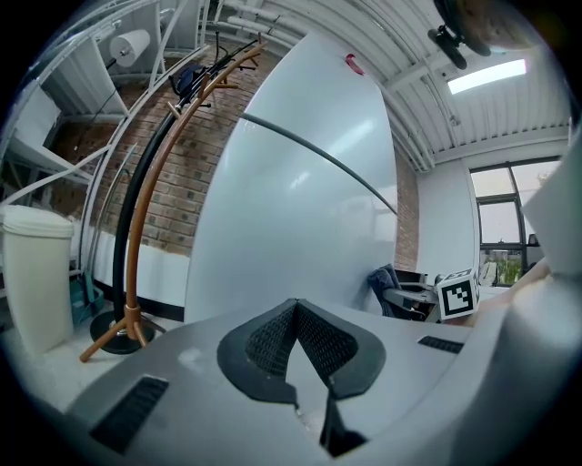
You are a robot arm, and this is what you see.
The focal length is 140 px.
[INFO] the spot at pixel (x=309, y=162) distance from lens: 0.217 meters
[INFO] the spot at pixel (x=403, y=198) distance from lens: 1.777 meters
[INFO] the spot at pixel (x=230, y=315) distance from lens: 0.155 meters
